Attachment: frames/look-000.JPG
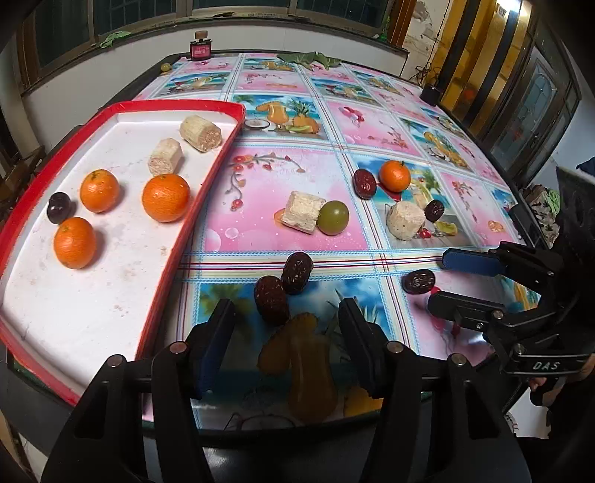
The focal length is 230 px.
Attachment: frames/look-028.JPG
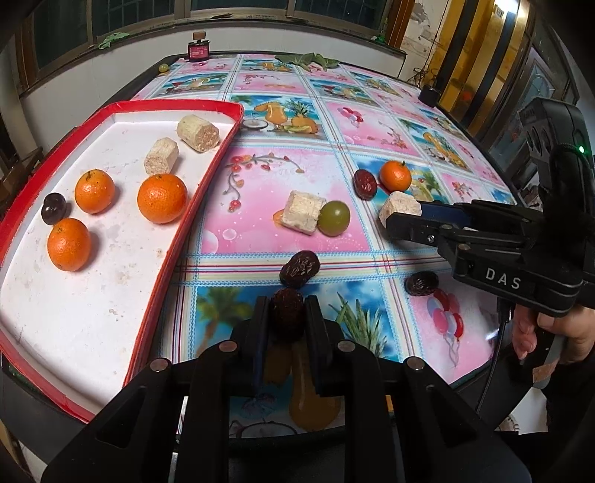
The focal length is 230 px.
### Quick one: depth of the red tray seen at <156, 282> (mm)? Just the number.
99

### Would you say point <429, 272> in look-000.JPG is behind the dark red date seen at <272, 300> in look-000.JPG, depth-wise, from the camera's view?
yes

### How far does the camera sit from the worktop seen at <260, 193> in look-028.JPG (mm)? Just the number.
185

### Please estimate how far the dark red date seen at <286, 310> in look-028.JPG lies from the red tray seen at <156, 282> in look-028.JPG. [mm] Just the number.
67

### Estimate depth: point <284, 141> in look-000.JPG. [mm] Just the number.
235

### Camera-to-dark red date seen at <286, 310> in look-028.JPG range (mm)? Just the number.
113

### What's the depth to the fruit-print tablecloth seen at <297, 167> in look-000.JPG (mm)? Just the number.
213

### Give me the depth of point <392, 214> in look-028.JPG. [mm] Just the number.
152

